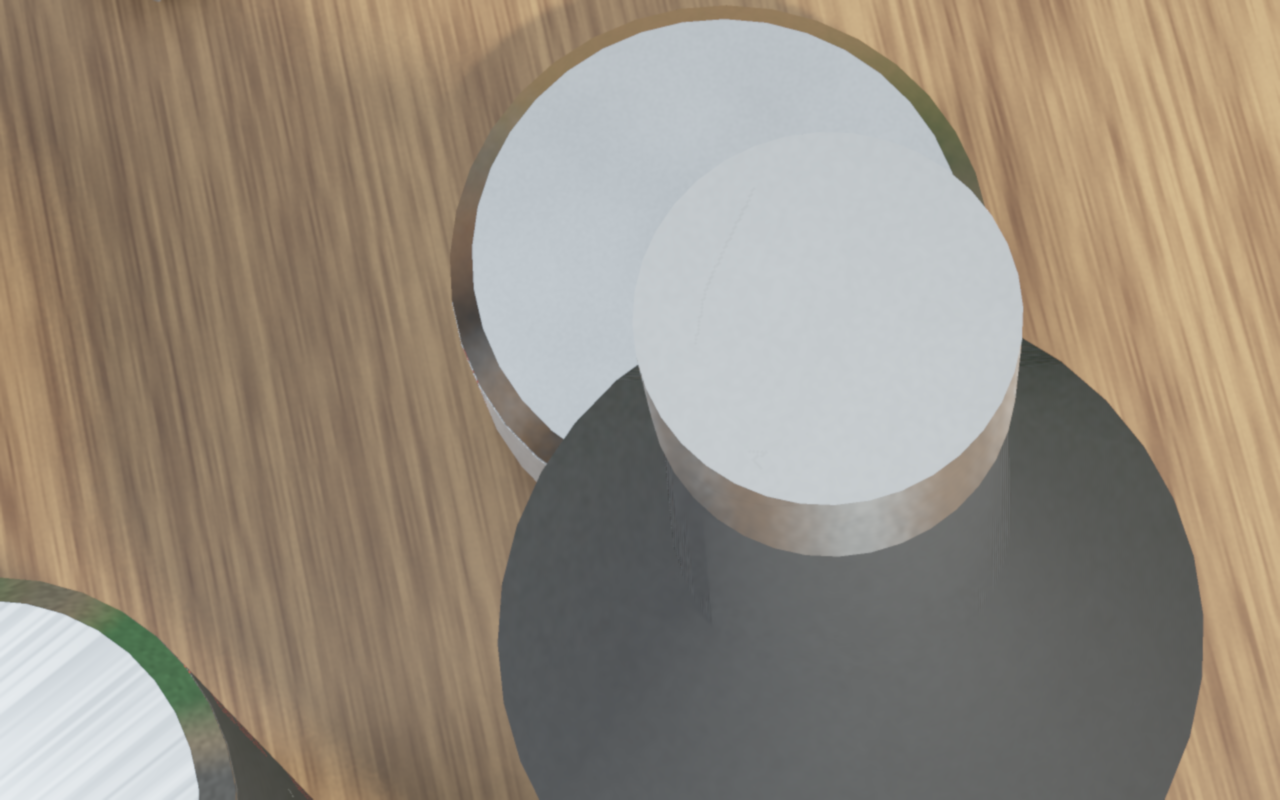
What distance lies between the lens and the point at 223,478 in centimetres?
58.9

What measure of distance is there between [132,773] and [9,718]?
18mm

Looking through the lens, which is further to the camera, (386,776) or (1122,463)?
(386,776)

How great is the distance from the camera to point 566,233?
1.836 feet

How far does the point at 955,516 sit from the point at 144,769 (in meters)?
0.185

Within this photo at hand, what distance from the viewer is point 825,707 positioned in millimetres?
336

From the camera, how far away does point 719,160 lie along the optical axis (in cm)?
56.1

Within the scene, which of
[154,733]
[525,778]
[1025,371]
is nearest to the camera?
[1025,371]

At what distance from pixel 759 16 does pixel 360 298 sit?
8.4 centimetres

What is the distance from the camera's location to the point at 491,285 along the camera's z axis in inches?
21.97

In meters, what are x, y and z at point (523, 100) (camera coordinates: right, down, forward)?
(-0.019, -0.048, 0.569)

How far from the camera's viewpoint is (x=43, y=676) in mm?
456

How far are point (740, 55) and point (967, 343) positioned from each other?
0.296 m

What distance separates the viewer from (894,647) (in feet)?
1.058

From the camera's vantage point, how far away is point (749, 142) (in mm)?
562

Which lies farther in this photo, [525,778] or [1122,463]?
[525,778]

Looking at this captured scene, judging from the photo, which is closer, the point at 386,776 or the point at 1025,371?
the point at 1025,371

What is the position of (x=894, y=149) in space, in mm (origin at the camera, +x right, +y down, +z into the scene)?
(20, -19, 278)

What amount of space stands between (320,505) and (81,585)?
0.135ft

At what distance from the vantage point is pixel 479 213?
1.842 feet

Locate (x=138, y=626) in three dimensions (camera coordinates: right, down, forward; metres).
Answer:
(-0.065, 0.029, 0.461)

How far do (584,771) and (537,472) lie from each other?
0.201m

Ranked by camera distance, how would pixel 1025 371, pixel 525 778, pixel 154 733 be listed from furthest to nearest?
pixel 525 778 → pixel 154 733 → pixel 1025 371
